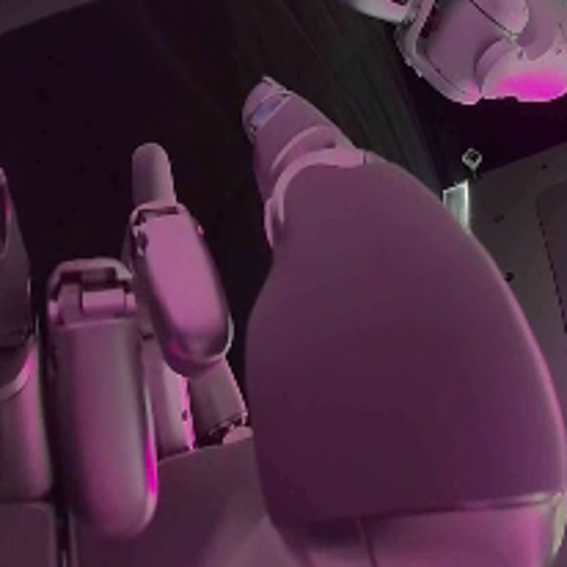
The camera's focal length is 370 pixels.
<question>Point (477, 180) is how far from the camera?</question>
<answer>about 2.53 m</answer>
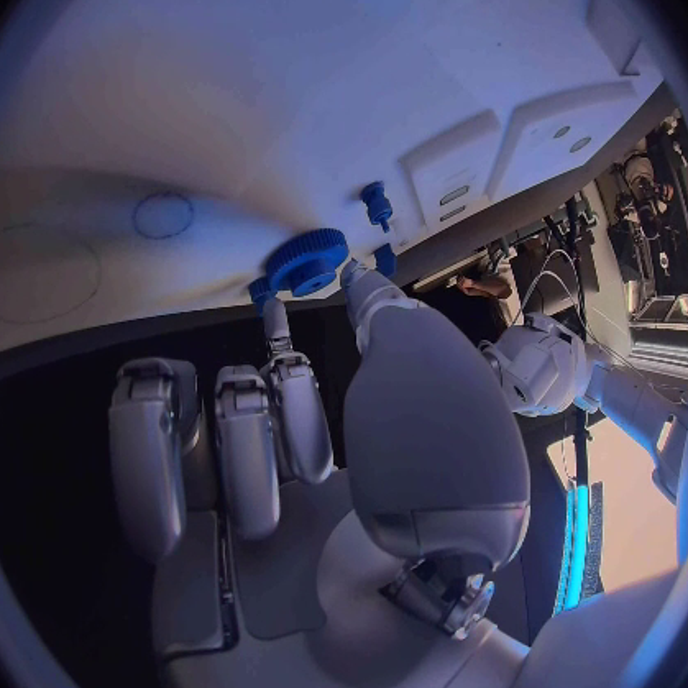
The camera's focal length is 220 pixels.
<question>Point (238, 207) is how far from the camera?</question>
<answer>about 0.08 m</answer>
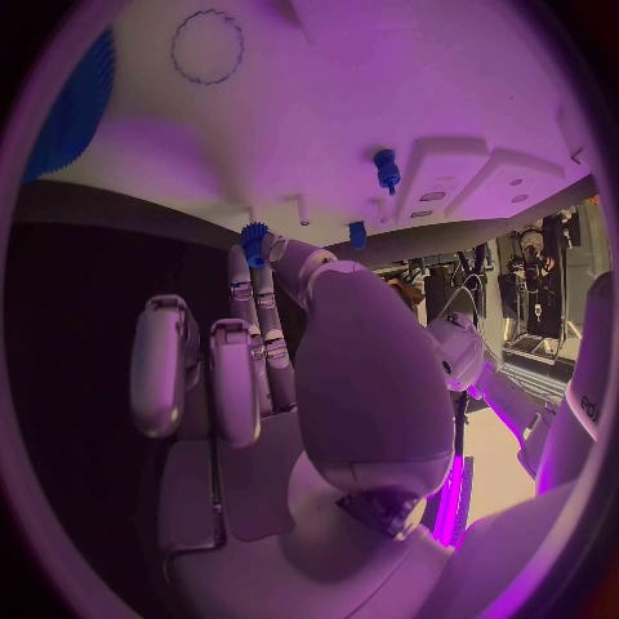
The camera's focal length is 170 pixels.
<question>Point (246, 221) is how far from the camera?</question>
<answer>about 0.15 m</answer>
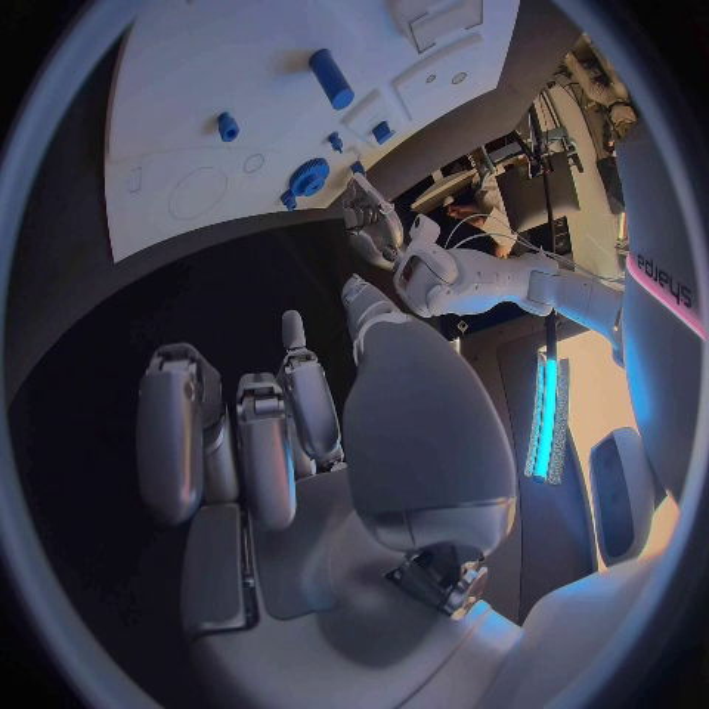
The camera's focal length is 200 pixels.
<question>Point (402, 170) is how far from the camera?</question>
<answer>about 0.43 m</answer>
